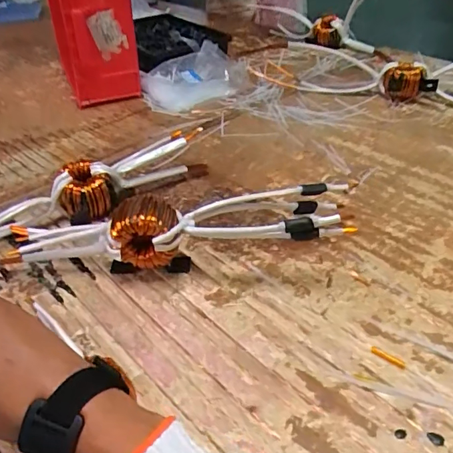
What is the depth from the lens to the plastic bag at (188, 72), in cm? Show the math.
Opposite edges: (152, 107), (242, 62)
True size parallel to the image plane ~ 23.4 cm
Size in the image = sqrt((242 - 152)**2 + (107 - 62)**2) = 101 px
Focal length ~ 460 px
Depth = focal length * true size / size in the image = 460 * 23.4 / 101 = 106.6 cm
